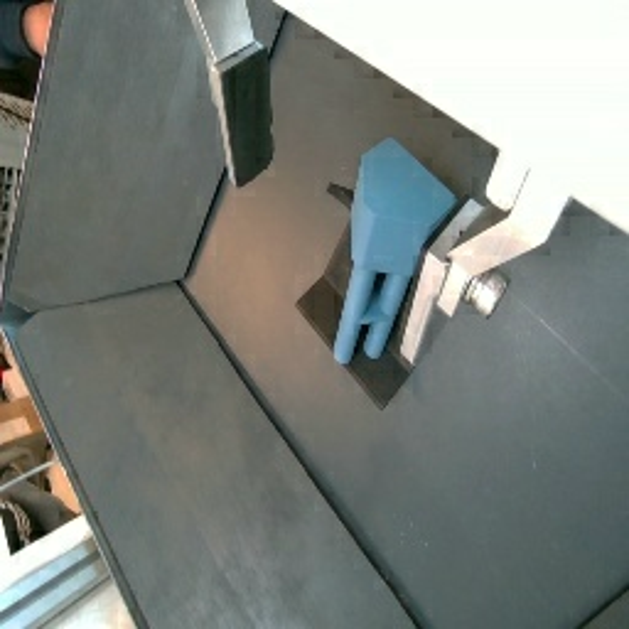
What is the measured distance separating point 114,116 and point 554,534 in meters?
0.550

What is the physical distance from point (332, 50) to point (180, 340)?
1.056 ft

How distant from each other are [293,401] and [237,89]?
0.345 meters

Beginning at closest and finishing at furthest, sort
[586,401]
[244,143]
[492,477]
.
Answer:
[244,143] → [586,401] → [492,477]

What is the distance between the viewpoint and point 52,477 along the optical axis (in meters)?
1.429

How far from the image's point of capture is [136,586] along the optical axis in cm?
40.0

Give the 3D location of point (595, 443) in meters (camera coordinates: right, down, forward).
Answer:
(0.231, 0.078, 0.304)

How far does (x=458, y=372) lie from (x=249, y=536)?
255 millimetres

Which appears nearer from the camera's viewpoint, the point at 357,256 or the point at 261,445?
the point at 357,256

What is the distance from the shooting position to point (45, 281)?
51.0 centimetres

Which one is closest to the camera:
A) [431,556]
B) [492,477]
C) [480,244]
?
[480,244]

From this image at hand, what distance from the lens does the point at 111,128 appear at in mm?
448

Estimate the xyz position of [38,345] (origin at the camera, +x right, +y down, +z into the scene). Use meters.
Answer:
(-0.359, 0.031, 0.507)

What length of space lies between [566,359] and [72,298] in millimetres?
578

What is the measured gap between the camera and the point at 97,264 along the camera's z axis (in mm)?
510

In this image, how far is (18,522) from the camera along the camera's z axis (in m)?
1.285

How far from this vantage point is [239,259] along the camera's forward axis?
48.3 centimetres

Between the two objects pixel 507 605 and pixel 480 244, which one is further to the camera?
pixel 507 605

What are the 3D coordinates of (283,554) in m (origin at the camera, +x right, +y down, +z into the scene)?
(-0.025, 0.193, 0.409)

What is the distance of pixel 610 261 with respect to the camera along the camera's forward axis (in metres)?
0.292

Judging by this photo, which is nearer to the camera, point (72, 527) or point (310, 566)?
point (310, 566)

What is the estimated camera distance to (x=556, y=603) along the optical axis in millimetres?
327

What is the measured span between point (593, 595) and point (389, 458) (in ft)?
0.599
